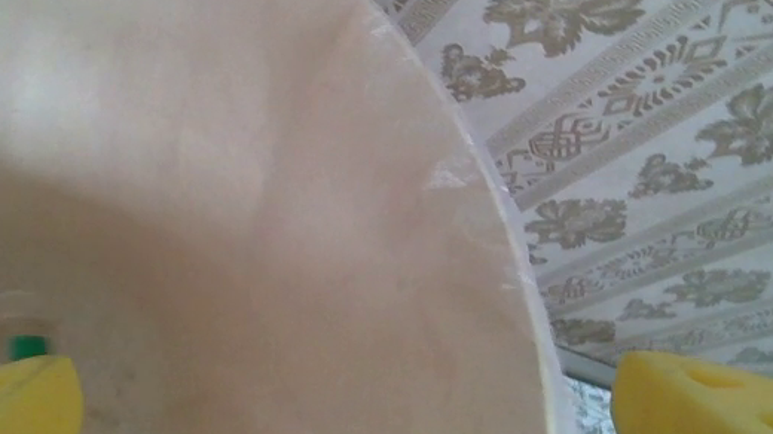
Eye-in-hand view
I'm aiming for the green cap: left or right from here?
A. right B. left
B
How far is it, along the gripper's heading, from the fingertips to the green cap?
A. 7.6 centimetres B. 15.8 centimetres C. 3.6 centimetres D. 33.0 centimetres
B
